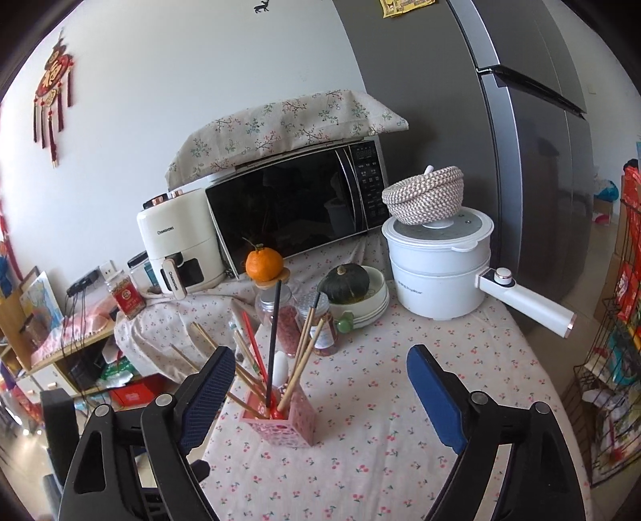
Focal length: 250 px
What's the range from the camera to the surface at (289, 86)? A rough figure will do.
69 cm

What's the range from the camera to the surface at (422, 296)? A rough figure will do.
45 cm

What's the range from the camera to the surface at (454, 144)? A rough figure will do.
50 cm

